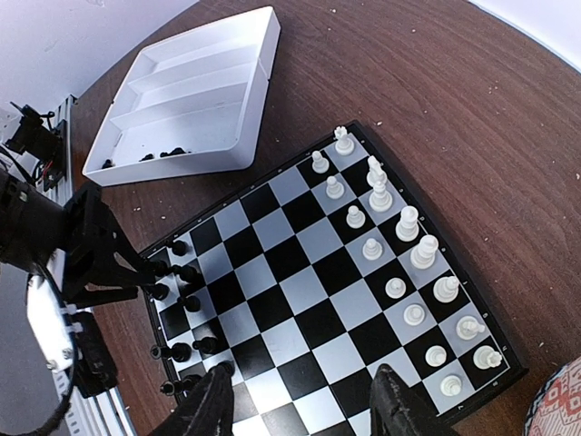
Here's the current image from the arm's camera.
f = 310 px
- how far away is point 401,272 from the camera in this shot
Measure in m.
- 0.230 m
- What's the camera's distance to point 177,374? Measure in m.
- 0.248 m
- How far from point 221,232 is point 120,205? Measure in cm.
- 19.2 cm
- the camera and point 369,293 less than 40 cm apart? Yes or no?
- yes
